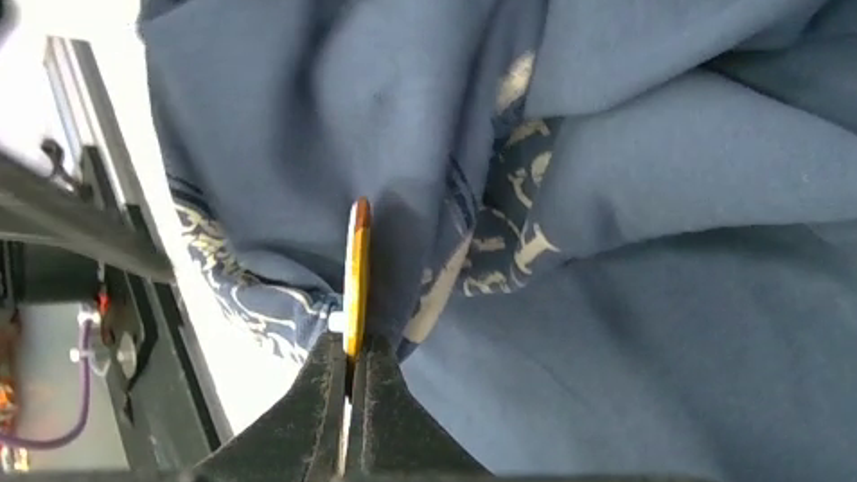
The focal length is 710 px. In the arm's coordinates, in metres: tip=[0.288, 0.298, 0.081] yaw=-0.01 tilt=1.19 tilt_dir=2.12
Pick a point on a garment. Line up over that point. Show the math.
Garment: at (635, 92)
Spot straight below the gripper: (552, 334)
Offset right in the image ≈ 0.047 m
Offset up in the image ≈ 0.049 m
Image right, in the arm's axes = (cos(yaw), sin(yaw)) = (cos(-0.01), sin(-0.01)) = (1.000, -0.010)
Image up, in the arm's axes = (-sin(yaw), cos(yaw)) = (0.010, 1.000)
Move = offset right × image right + offset up × image up = 0.047 × (1.000, -0.010) + 0.049 × (0.010, 1.000) = (0.047, 0.049) m
New position = tip + move = (0.288, 0.298) + (0.047, 0.049) = (0.335, 0.347) m
Length of the move = √(0.047² + 0.049²) = 0.068 m
Lined up before moving (within 0.02 m)? 0.068 ≥ 0.02, so no
